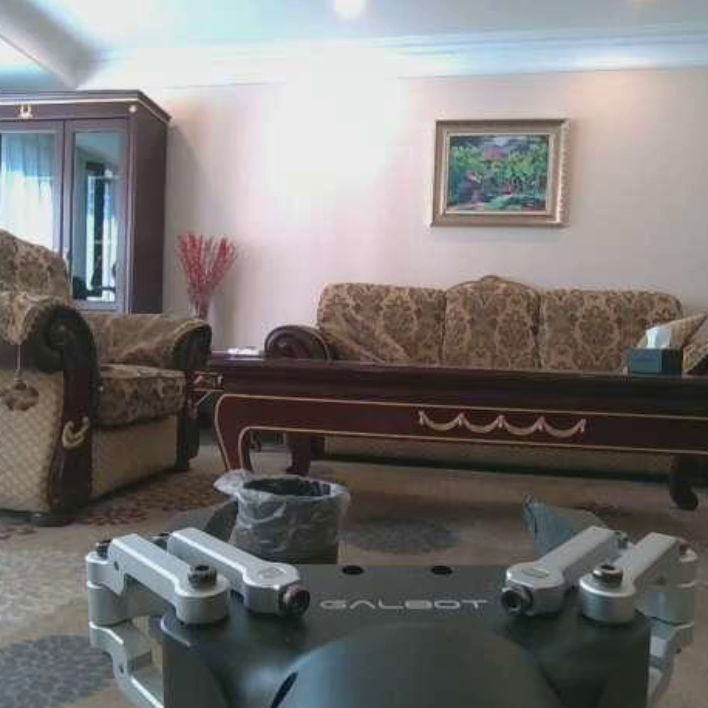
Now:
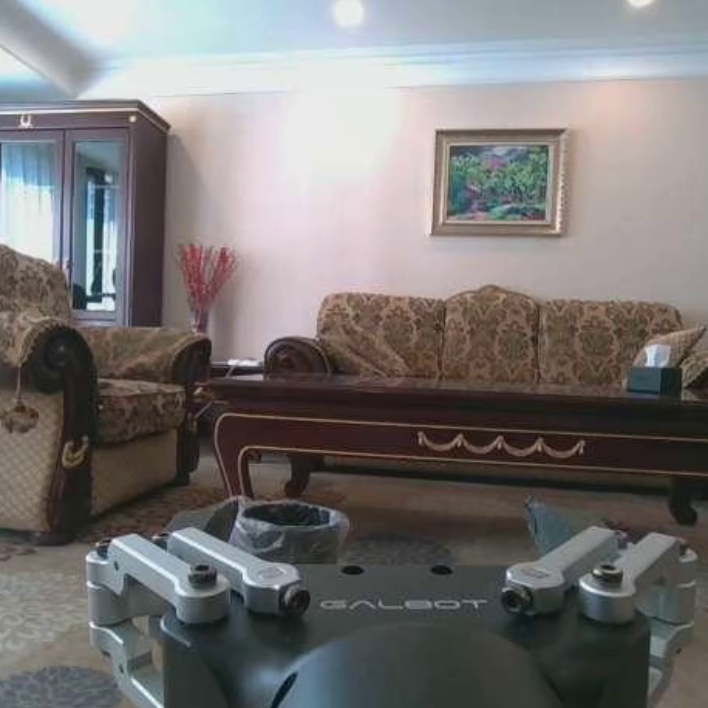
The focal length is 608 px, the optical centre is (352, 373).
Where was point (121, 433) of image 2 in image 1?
[121, 416]
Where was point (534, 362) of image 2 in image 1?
[534, 352]
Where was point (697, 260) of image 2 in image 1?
[698, 250]
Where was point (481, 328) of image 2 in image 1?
[482, 318]
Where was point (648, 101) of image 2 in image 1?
[648, 91]
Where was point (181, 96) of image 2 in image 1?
[182, 87]
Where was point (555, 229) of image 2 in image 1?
[556, 219]
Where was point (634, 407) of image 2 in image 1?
[635, 385]
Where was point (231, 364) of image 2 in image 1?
[231, 352]
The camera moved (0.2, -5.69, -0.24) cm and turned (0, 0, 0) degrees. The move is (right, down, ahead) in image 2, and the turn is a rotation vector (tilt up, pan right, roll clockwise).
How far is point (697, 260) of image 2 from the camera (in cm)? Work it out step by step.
Same point in image 1: (698, 250)
Lens distortion: small
Corrected for the turn = (698, 250) rotated by (0, 0, 0) degrees = (698, 250)
Parallax in y = 250 − 260 = -10 px
Pixels from centre = 250 − 373 = -123 px
Depth = (focal length × move down − pixels from centre × move ahead) ÷ parallax = (608 × (-5.69) − (-123) × (-0.24)) ÷ (-10) = (-3459.52 − 29.52) ÷ (-10) = -3489.04 ÷ (-10) = 348.9 cm
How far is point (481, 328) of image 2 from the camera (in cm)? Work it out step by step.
Same point in image 1: (482, 318)
Lens distortion: small
Corrected for the turn = (482, 318) rotated by (0, 0, 0) degrees = (482, 318)
Parallax in y = 318 − 328 = -10 px
Pixels from centre = 318 − 373 = -55 px
Depth = (focal length × move down − pixels from centre × move ahead) ÷ parallax = (608 × (-5.69) − (-55) × (-0.24)) ÷ (-10) = (-3459.52 − 13.2) ÷ (-10) = -3472.72 ÷ (-10) = 347.3 cm
